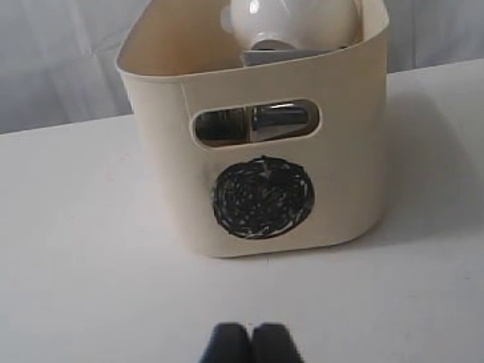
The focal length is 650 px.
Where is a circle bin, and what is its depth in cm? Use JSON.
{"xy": [263, 126], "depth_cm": 41.5}
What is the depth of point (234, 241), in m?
0.448
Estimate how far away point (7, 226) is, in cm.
56.0
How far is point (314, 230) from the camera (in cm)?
44.0
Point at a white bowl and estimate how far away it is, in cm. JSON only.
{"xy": [290, 4], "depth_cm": 50.7}
